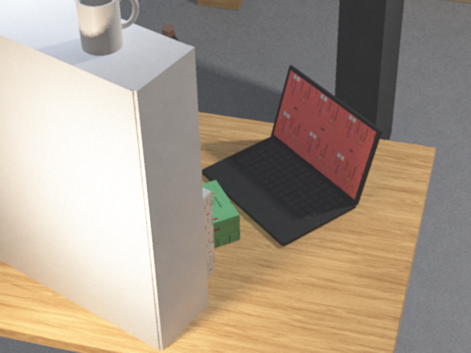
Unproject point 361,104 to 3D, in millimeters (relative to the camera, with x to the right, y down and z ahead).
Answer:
(378, -215, 3172)

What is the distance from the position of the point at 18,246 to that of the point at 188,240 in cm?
41.3

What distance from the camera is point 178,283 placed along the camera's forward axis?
6.687ft

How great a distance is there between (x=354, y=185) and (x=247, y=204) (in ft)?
0.798

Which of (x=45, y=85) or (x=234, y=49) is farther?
(x=234, y=49)

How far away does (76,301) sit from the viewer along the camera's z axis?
218.3 centimetres

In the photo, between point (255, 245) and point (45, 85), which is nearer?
point (45, 85)

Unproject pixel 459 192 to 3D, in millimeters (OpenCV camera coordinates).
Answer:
(757, 53, 3580)

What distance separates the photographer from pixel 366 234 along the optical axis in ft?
7.632

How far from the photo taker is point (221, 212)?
2279 millimetres

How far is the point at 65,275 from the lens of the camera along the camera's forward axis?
7.059ft

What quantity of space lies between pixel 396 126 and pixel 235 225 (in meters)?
1.699

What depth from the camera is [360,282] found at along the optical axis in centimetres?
221.9

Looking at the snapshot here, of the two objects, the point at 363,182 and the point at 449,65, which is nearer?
the point at 363,182

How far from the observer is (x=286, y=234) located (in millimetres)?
2316

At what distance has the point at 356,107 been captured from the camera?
318.2 centimetres

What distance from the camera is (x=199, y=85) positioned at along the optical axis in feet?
13.379

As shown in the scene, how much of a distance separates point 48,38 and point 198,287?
0.603 m

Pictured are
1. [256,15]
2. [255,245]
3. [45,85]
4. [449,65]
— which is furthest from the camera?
[256,15]

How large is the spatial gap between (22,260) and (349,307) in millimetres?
690

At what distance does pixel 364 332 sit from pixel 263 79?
2.103 metres

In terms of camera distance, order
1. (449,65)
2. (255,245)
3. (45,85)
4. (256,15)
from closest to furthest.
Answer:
(45,85) < (255,245) < (449,65) < (256,15)

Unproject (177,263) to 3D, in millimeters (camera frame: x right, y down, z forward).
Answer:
(-109, 165, 2006)
